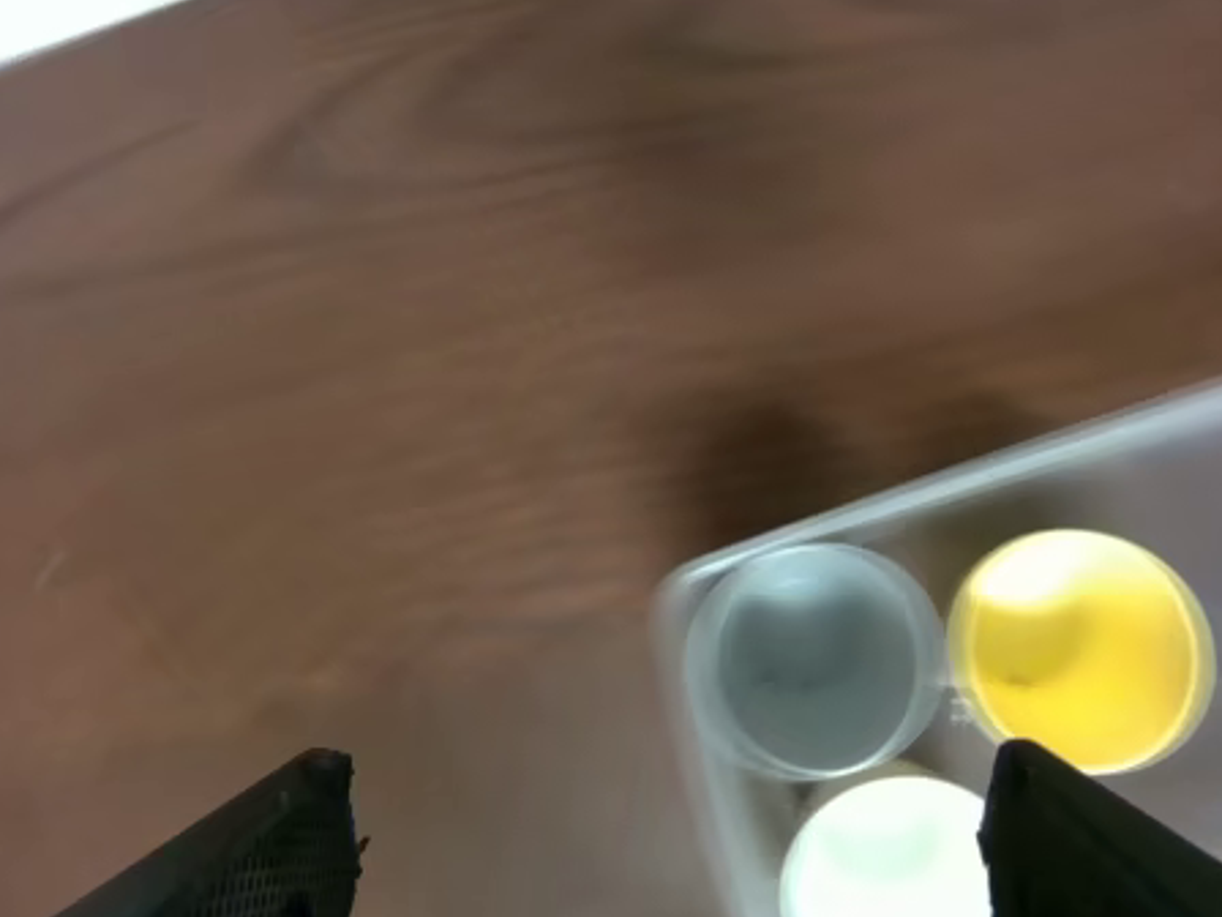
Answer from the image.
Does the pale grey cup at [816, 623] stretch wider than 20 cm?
no
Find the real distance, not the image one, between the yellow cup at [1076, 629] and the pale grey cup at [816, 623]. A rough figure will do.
9 cm
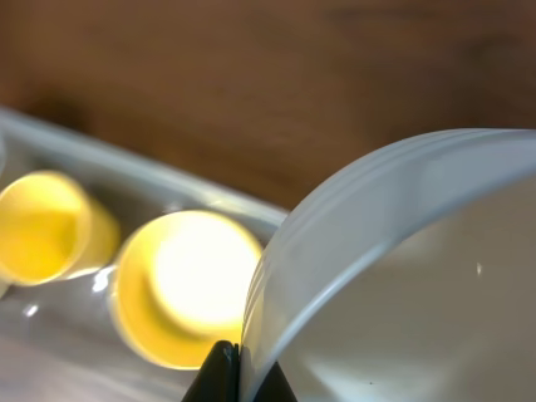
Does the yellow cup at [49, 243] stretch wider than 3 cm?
yes
